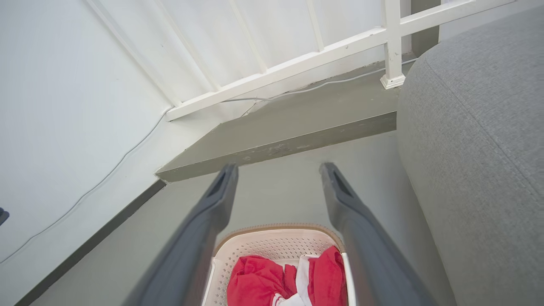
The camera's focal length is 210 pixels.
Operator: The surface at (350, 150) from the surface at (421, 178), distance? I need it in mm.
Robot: 339 mm
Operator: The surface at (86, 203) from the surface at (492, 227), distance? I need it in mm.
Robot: 1144 mm
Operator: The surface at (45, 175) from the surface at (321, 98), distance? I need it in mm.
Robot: 1039 mm
